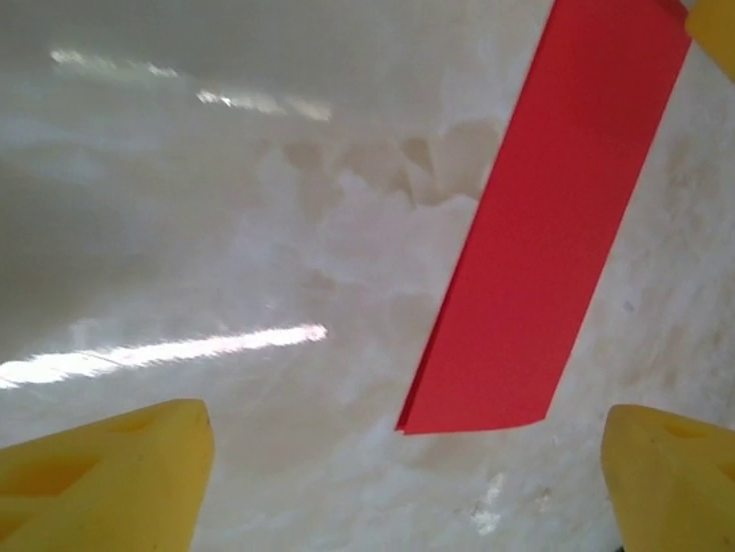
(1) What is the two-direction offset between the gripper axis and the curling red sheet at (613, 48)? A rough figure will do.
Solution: Shift 8 centimetres right and 5 centimetres up.
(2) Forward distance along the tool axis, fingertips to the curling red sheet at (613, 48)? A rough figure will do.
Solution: Around 14 centimetres forward.
